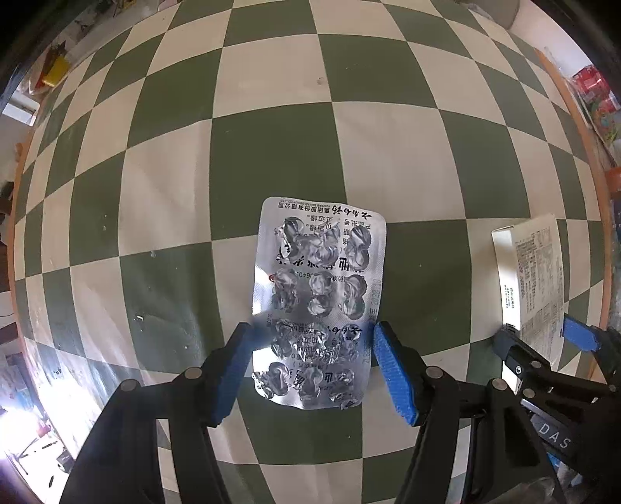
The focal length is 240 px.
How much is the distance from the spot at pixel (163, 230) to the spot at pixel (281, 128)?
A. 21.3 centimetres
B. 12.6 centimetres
B.
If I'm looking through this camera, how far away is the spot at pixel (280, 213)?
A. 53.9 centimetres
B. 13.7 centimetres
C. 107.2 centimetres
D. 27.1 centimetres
B.
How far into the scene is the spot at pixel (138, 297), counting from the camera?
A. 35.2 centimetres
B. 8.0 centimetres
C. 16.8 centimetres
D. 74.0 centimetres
C.
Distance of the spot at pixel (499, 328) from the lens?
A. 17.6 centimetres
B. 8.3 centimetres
A.
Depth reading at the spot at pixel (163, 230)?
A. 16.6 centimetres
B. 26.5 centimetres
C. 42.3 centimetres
A.
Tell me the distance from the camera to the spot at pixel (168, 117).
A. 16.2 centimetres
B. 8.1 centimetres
A.
